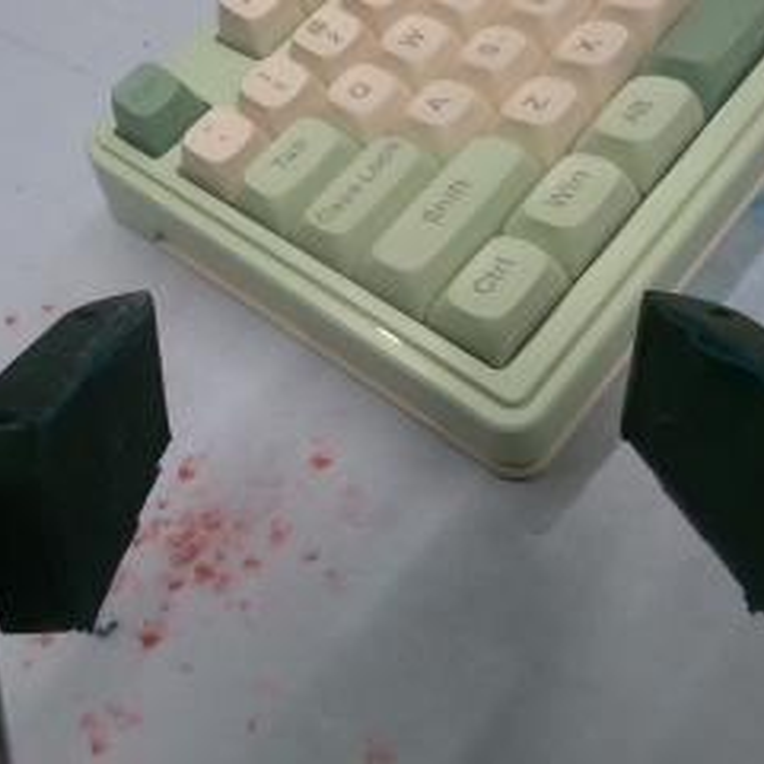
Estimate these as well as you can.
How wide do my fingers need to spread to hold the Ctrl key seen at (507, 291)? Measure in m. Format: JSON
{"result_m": 0.022}

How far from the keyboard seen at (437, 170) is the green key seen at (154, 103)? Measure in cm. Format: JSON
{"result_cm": 7.2}

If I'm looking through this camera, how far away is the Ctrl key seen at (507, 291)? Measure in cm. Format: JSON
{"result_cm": 12.3}

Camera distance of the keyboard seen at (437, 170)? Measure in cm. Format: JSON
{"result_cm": 14.6}

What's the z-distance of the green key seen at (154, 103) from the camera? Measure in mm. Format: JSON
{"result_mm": 166}

